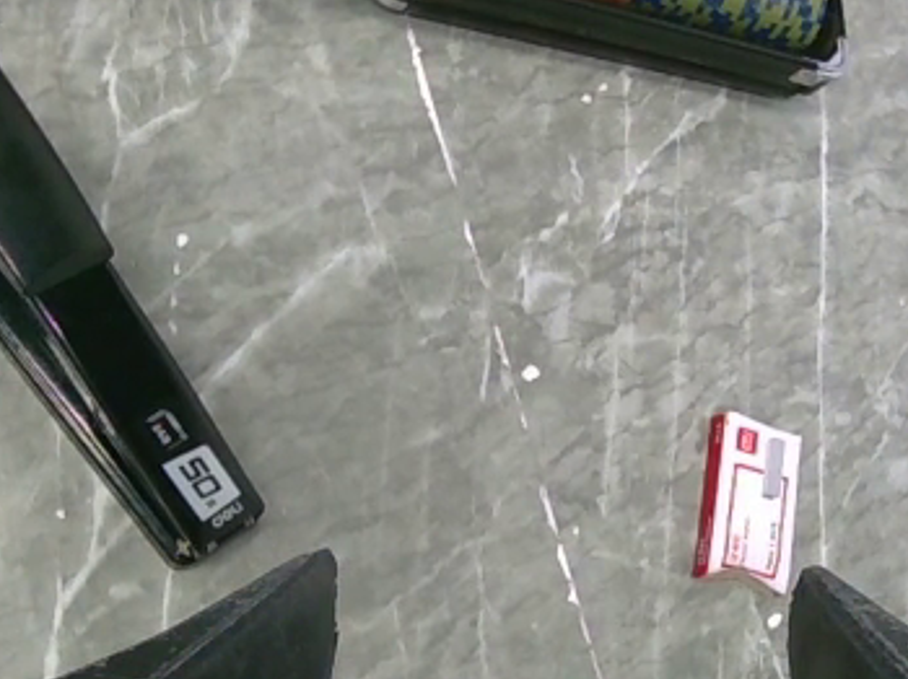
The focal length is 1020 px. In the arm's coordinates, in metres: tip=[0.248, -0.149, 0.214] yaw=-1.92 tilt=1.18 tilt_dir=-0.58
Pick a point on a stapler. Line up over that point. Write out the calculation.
Stapler: pixel (37, 286)
Spot straight below the gripper: (274, 643)
Error right in the image ≈ -0.078 m
Error up in the image ≈ 0.081 m
Image right, in the arm's axes = (cos(yaw), sin(yaw)) = (cos(-1.92), sin(-1.92)) = (-0.342, -0.940)
Image up, in the arm's axes = (-sin(yaw), cos(yaw)) = (0.940, -0.342)
Move = error right · image right + error up · image up = -0.078 · (-0.342, -0.940) + 0.081 · (0.940, -0.342) = (0.103, 0.046) m
Goal = tip + move = (0.248, -0.149) + (0.103, 0.046) = (0.351, -0.103) m
Distance to move = √(0.103² + 0.046²) = 0.113 m
Lined up before the move (within 0.02 m)? 0.113 ≥ 0.02, so no
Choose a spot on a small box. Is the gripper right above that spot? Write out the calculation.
Small box: pixel (753, 501)
Spot straight below the gripper: (274, 643)
Error right in the image ≈ 0.178 m
Error up in the image ≈ 0.063 m
Image right, in the arm's axes = (cos(yaw), sin(yaw)) = (cos(-1.92), sin(-1.92)) = (-0.342, -0.940)
Image up, in the arm's axes = (-sin(yaw), cos(yaw)) = (0.940, -0.342)
Move = error right · image right + error up · image up = 0.178 · (-0.342, -0.940) + 0.063 · (0.940, -0.342) = (-0.002, -0.189) m
Goal = tip + move = (0.248, -0.149) + (-0.002, -0.189) = (0.246, -0.338) m
Distance to move = √((-0.002)² + (-0.189)²) = 0.189 m
Lined up (within 0.02 m)? 0.189 ≥ 0.02, so no
